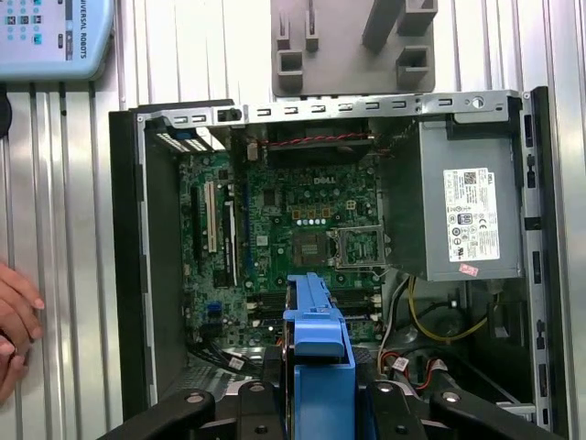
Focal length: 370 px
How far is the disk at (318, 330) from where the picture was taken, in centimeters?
13.2 cm
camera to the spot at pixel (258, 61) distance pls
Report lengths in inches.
18.6 in
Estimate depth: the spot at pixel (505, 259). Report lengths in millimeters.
303 mm
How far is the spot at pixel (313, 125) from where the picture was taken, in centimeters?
30.1 cm
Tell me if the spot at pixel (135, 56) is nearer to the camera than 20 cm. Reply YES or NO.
NO
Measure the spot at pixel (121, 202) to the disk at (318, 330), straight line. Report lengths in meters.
0.228 m
